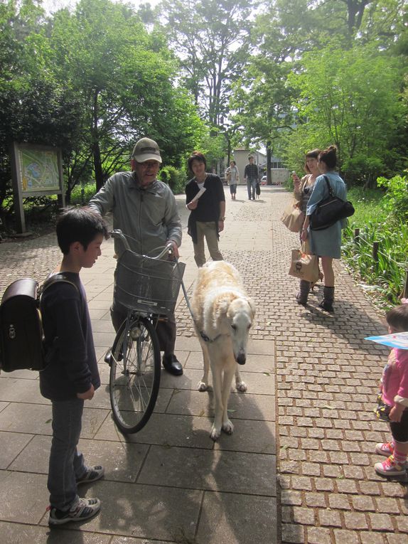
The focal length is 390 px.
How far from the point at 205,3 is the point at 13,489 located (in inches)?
2089

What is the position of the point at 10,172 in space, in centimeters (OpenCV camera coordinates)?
(-577, -297, 1159)

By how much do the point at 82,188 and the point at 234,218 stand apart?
7397 millimetres

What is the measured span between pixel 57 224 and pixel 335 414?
108 inches

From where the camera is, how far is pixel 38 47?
44.8ft

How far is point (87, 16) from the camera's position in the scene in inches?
591

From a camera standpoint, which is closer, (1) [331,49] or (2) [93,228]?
(2) [93,228]

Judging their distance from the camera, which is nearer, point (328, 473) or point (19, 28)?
point (328, 473)

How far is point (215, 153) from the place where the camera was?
3994 cm

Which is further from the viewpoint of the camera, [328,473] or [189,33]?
[189,33]

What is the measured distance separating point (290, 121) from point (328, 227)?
3057 centimetres

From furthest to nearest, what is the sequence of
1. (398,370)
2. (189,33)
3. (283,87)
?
(189,33) > (283,87) > (398,370)

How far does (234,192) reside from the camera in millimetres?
21719

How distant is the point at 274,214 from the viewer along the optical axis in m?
16.0

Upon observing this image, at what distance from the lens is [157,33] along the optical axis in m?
18.4

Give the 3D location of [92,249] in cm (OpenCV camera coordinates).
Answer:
(-63, -13, 221)

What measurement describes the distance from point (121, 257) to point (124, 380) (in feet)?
4.46

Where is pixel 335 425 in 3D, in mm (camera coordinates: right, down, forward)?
(1090, 1269, 3215)

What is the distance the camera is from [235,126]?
4134 centimetres

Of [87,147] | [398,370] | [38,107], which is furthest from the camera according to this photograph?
[87,147]

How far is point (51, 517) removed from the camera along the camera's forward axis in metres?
2.31

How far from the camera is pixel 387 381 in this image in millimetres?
2652

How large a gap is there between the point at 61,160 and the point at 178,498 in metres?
12.0
